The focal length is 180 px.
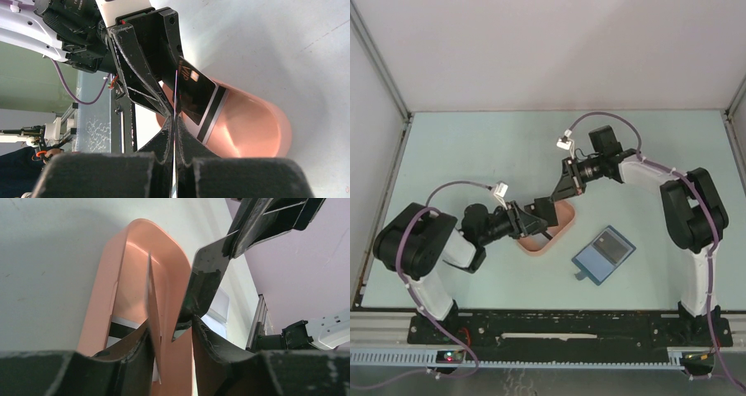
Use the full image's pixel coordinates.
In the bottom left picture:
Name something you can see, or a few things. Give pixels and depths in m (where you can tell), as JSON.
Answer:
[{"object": "dark credit card", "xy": [206, 280], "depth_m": 0.119}, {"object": "pink oval tray", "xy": [136, 239], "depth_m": 0.197}, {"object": "thin card", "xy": [151, 301]}]

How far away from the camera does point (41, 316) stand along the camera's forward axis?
12.3cm

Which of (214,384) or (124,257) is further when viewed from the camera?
(124,257)

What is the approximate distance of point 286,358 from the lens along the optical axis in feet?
0.109

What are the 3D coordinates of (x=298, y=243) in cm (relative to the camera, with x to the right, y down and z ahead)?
(44.2, -19.7, 63.7)

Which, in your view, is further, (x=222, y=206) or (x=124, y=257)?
(x=222, y=206)

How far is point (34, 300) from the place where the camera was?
122 mm

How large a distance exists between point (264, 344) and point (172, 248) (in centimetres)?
41.4

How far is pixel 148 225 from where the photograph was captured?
0.179 metres

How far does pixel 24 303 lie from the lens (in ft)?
0.382

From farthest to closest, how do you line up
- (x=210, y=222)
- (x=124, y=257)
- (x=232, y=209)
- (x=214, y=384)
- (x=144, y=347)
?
(x=232, y=209) > (x=210, y=222) > (x=124, y=257) > (x=144, y=347) > (x=214, y=384)

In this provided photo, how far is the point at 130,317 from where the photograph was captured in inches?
7.03

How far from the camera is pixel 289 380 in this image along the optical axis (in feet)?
0.101

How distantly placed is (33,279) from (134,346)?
9.7 cm

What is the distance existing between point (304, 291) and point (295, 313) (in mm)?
103

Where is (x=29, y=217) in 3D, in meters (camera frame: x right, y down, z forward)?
(-0.109, -0.060, 0.130)

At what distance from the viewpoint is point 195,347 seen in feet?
0.393

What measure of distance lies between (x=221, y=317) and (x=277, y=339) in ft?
0.825
